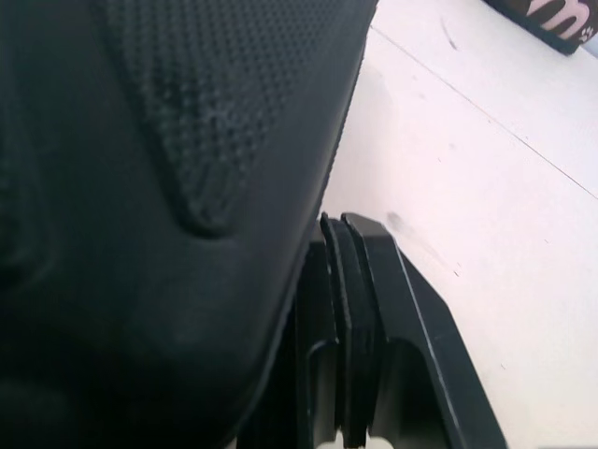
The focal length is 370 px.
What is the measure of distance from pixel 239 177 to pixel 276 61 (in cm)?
2.5

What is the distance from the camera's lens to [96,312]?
0.048m

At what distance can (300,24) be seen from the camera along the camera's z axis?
7.5 centimetres

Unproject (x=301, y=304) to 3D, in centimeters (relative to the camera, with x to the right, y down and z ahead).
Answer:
(0.0, 1.3, 6.0)

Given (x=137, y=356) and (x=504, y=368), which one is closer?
(x=137, y=356)

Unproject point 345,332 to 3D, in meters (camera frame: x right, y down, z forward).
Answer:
(0.007, 0.017, 0.057)

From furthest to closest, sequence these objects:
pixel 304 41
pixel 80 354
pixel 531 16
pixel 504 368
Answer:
pixel 531 16
pixel 504 368
pixel 304 41
pixel 80 354

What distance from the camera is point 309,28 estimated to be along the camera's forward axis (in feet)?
0.248

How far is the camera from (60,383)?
1.93 inches

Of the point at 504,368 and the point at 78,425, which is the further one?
the point at 504,368

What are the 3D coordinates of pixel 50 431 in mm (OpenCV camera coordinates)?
(-34, 28, 49)

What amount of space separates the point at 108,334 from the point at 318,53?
62mm

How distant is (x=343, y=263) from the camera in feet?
0.214

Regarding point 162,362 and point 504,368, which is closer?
point 162,362

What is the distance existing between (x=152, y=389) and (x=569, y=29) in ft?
1.819

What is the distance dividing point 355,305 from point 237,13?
0.183 feet

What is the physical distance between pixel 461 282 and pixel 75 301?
0.144 metres

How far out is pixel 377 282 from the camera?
0.205 feet

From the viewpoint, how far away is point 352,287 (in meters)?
0.062

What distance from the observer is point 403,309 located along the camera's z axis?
60mm

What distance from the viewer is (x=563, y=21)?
1.373 feet

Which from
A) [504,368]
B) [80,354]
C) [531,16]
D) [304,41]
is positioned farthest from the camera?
[531,16]

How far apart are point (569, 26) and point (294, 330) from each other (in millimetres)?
535
